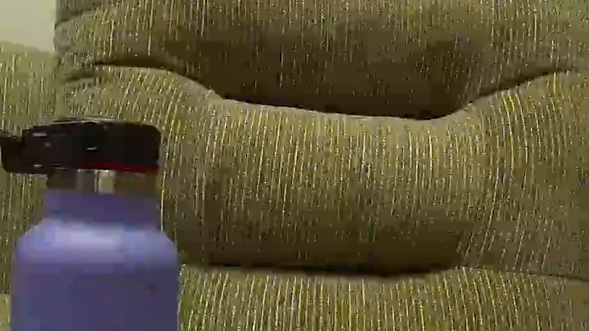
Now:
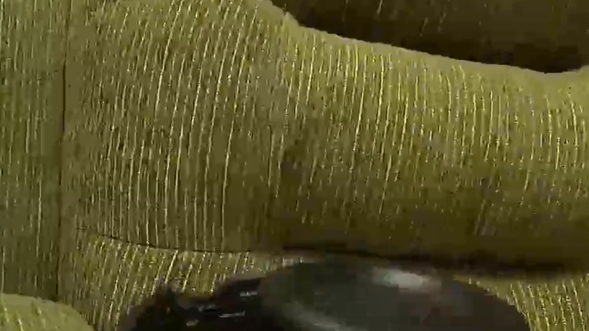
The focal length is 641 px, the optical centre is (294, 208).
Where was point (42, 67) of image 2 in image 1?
hidden
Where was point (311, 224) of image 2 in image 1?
[232, 240]
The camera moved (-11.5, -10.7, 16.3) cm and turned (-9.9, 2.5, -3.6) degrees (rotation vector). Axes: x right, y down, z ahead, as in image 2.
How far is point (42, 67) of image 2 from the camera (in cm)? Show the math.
Match in image 1: hidden, so can't triangulate
Estimated depth ~ 59.3 cm
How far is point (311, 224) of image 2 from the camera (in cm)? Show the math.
Match in image 1: (232, 240)
Lens distortion: small
Corrected for the turn = (232, 240) rotated by (9.9, -2.5, 3.6) degrees = (205, 124)
Parallax in x = 205 - 311 = -106 px
Pixels from centre = 205 - 294 = -89 px
Depth = (focal length * move right - pixels from centre * move ahead) / parallax = (641 * (-11.5) - (-89) * 16.3) / (-106) = (-7371.5 - (-1450.7)) / (-106) = -5920.8 / (-106) = 55.9 cm
